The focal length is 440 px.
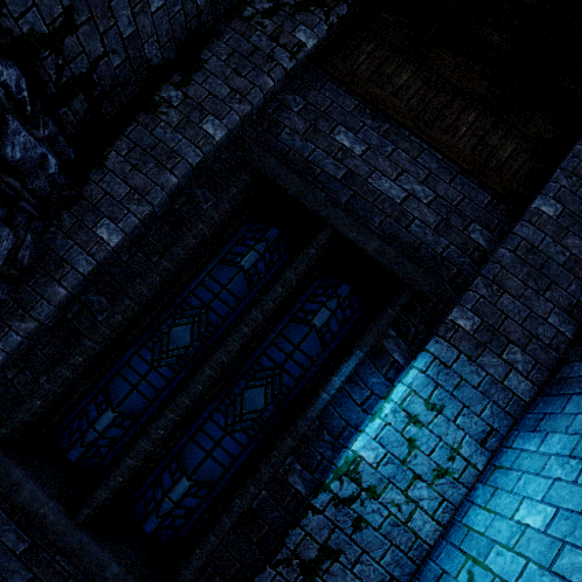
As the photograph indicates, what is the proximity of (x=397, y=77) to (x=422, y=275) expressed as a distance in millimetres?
2377

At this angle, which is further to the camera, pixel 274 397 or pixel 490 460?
pixel 274 397

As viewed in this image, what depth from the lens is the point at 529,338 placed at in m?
4.10

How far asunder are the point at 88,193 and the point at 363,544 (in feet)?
13.0

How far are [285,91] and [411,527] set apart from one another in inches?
178

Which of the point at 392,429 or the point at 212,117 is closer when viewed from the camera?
the point at 392,429

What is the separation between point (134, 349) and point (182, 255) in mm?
1099

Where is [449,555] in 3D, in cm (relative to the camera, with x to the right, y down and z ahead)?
(126, 212, 349)

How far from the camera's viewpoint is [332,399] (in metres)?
4.01

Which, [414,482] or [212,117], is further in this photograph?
[212,117]

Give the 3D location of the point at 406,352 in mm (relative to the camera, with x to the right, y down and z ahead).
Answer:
(1097, 606, 4265)

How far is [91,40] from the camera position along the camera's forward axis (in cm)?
378

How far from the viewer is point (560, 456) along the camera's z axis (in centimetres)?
324

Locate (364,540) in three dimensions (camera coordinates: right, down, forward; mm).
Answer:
(593, 2034, 3525)

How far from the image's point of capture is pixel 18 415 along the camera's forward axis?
371 centimetres

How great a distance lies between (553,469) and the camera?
10.5ft

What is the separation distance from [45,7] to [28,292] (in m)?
2.28

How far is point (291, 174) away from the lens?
4542mm

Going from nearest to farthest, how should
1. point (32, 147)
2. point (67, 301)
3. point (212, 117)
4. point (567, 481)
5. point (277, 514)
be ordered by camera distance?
point (567, 481), point (32, 147), point (277, 514), point (67, 301), point (212, 117)

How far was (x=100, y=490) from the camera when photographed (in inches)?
142

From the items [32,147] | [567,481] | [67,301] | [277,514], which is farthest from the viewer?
[67,301]

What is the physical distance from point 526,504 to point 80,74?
198 inches

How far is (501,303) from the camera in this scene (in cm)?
417
